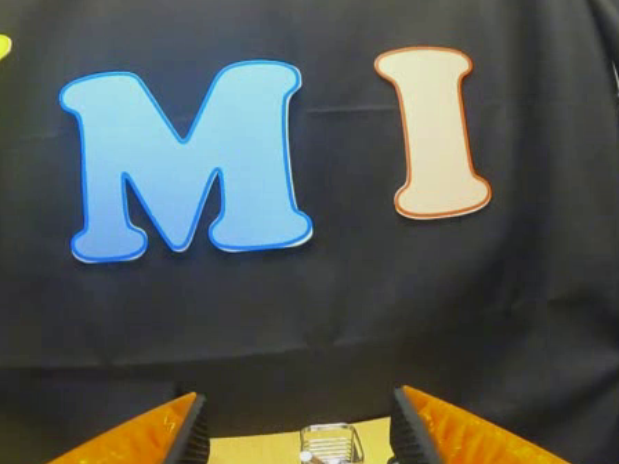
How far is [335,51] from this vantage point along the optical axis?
67.2 cm

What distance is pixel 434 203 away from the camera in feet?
2.327

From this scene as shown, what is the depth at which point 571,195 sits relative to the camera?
0.728 metres

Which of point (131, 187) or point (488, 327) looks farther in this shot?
point (488, 327)

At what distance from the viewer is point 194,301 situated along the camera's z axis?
0.637 metres

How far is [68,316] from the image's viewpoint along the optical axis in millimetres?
589

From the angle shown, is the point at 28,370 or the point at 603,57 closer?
the point at 28,370

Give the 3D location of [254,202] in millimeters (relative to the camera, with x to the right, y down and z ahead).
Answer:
(-80, -49, 646)

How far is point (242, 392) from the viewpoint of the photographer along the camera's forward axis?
66.3 centimetres

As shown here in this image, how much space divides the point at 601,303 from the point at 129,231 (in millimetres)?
849

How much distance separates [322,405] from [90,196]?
0.527 m

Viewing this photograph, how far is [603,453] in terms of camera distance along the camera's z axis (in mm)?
651

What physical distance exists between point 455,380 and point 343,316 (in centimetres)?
27.4

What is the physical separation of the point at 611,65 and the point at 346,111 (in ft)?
1.990

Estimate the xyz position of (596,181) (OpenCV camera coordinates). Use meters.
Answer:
(0.553, -0.103, 0.722)

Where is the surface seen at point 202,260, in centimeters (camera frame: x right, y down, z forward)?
(-15.6, 4.8, 63.7)

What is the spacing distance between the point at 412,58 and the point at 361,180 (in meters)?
0.263

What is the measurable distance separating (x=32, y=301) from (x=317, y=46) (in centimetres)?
64.3

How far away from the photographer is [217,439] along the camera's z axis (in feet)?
2.188

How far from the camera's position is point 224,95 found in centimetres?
62.9
